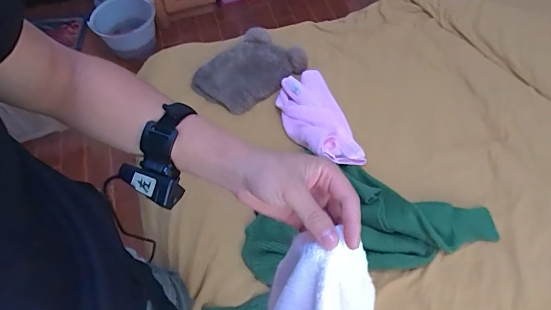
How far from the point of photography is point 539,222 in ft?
2.986

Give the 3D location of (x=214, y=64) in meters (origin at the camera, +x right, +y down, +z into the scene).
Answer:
(-0.171, -0.254, 1.161)

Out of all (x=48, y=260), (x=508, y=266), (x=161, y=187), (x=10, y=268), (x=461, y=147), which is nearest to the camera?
(x=10, y=268)

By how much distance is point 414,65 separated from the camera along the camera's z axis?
1265mm

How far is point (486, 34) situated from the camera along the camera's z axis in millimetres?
1241

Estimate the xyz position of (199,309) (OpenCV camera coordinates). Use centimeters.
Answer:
(-15.9, 32.6, 86.9)

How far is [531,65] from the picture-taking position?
1.166 m

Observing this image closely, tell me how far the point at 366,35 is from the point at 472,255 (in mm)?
755

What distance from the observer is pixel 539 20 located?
1.231 m

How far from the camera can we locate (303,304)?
1.353 feet

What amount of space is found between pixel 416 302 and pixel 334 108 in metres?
0.520

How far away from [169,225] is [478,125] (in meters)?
0.865

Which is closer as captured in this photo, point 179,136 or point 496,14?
point 179,136

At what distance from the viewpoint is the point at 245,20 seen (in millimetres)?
2119

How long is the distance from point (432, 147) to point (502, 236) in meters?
0.297

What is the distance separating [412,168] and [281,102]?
1.255 ft

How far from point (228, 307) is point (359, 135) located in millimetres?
592

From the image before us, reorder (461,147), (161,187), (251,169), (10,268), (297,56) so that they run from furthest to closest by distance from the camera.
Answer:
(297,56), (461,147), (161,187), (251,169), (10,268)

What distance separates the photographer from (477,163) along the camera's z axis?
1033 mm

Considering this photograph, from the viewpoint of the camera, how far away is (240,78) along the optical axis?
3.802 ft

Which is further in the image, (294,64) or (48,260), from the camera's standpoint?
(294,64)

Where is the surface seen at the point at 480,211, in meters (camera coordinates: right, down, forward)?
(0.459, 0.127, 0.927)

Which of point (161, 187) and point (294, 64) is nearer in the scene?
point (161, 187)
